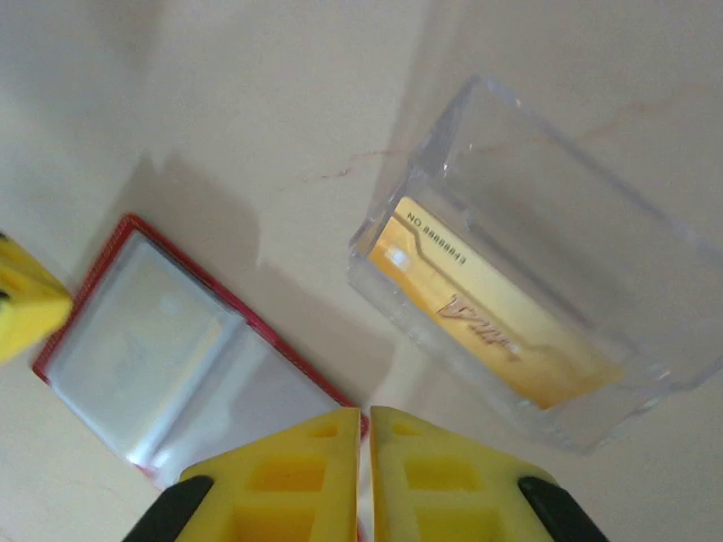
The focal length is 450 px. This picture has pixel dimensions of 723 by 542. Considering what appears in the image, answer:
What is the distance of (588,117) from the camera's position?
0.175 meters

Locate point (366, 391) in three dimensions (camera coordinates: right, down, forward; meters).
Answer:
(0.003, 0.053, 0.198)

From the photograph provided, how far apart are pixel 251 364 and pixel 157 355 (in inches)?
1.78

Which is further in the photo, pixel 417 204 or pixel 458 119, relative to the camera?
pixel 458 119

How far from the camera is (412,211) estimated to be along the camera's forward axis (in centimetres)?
15.0

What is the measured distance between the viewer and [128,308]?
0.696 feet

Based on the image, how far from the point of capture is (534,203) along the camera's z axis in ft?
0.593

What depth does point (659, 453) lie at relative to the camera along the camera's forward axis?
0.566ft

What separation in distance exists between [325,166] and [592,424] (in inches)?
6.13

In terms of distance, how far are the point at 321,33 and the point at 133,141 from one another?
108 millimetres

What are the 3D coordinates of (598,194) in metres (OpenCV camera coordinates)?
(0.095, -0.030, 0.175)

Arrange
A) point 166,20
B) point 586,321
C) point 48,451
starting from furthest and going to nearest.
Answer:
point 48,451 > point 166,20 > point 586,321

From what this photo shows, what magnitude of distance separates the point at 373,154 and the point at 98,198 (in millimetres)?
145

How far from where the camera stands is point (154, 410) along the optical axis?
0.684 ft

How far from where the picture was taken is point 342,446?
7.2 centimetres

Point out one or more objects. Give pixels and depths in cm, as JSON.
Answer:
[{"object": "tan-gold credit card", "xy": [497, 328], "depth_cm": 15.0}]

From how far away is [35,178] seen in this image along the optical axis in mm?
236

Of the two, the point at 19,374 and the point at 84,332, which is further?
the point at 19,374
